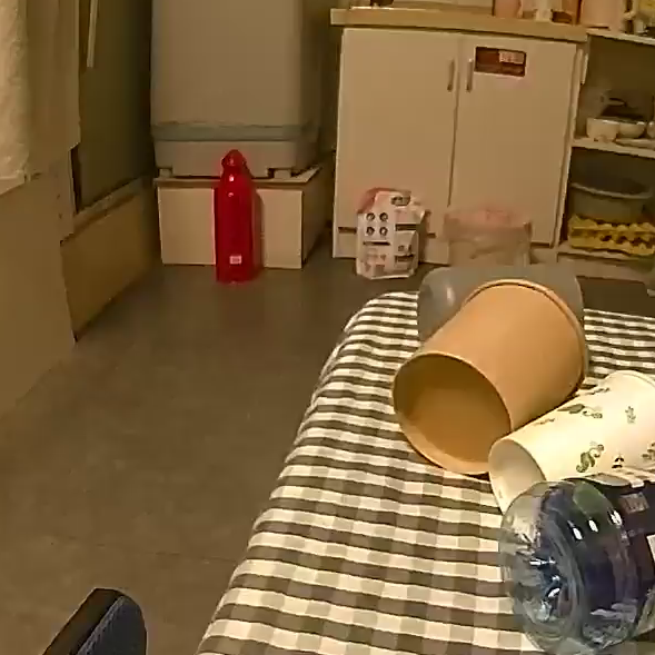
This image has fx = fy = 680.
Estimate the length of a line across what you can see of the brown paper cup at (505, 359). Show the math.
Actual size: about 11.7 cm
Edges: (416, 449), (564, 301)
Apparent size = sqrt((564 - 416)^2 + (449 - 301)^2) = 209 px
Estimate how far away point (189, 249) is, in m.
1.984
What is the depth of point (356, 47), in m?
1.781
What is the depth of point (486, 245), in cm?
177.7
